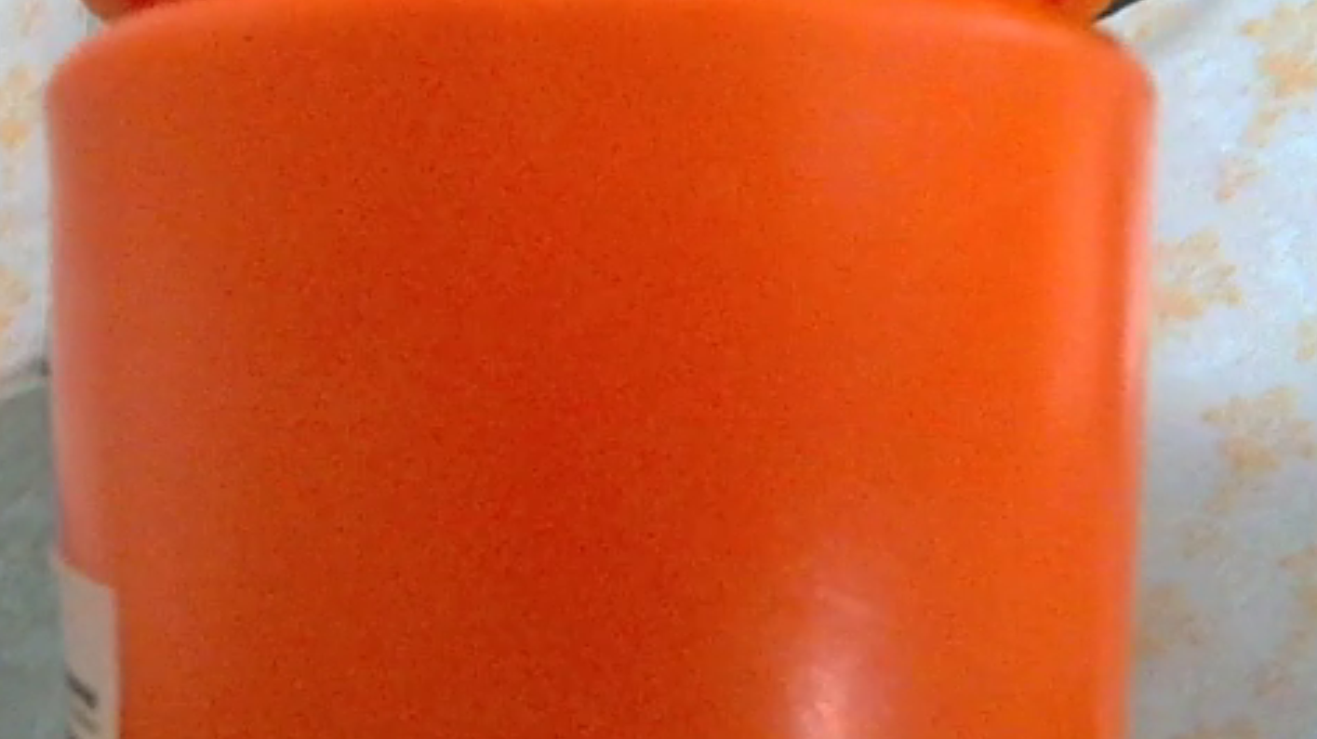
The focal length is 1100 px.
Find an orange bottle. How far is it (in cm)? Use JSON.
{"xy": [604, 135], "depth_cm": 4.3}
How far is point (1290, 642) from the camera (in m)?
0.600
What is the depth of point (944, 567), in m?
0.048
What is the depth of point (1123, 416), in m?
0.054
